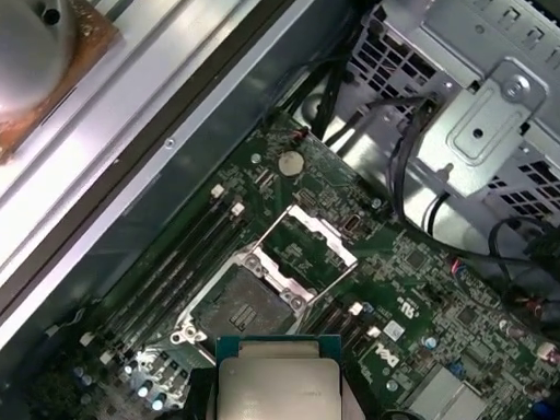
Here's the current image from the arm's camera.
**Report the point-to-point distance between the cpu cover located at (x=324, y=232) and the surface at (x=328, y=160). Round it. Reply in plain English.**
I'd say 2 inches.

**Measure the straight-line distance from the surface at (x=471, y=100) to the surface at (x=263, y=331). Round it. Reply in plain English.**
~8 inches

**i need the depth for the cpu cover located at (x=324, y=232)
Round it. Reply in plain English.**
About 13 inches.

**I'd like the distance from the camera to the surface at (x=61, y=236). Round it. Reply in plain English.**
7 inches from the camera.

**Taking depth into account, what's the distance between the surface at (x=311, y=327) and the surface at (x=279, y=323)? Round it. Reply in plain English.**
About 1 inch.

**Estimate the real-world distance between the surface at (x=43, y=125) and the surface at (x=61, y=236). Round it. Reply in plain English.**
Somewhere around 9 inches.

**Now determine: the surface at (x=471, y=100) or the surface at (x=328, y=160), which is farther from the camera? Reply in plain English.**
Farther: the surface at (x=328, y=160)

